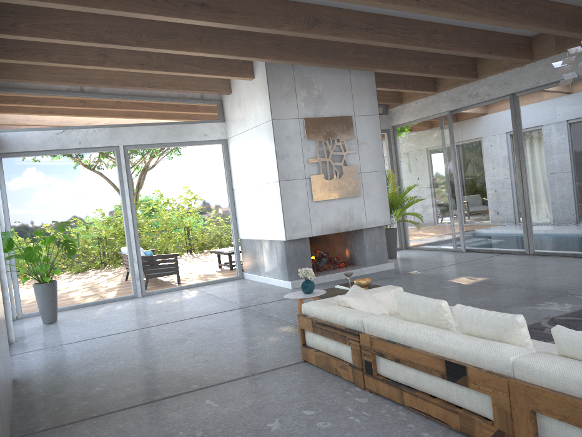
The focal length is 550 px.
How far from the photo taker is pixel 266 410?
383cm

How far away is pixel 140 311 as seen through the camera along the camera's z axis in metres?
8.38

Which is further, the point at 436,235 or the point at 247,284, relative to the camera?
the point at 436,235

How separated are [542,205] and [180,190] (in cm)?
628

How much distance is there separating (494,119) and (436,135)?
1.46 m

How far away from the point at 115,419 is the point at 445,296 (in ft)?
14.1

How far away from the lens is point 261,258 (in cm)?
980

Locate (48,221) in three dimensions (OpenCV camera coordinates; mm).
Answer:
(-4029, 52, 9220)

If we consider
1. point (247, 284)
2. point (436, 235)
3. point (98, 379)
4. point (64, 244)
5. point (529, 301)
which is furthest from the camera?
point (436, 235)

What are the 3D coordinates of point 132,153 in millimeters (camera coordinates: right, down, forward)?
(-2808, -1152, 9831)

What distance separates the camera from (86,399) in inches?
178

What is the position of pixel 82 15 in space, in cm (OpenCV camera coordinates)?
(-260, -252, 689)

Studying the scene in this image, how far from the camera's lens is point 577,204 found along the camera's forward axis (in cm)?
849

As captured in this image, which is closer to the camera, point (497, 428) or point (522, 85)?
point (497, 428)

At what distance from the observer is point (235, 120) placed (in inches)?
395

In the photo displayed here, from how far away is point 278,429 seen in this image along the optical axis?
3485 millimetres

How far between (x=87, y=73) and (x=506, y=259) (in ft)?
24.7

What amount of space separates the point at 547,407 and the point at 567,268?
5868 millimetres

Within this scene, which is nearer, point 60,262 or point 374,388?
point 374,388

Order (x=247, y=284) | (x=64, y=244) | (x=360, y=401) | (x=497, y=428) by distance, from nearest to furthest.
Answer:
1. (x=497, y=428)
2. (x=360, y=401)
3. (x=64, y=244)
4. (x=247, y=284)

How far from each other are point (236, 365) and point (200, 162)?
6.02 meters

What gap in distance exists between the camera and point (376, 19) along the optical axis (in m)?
7.40

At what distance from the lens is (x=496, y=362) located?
2.84m
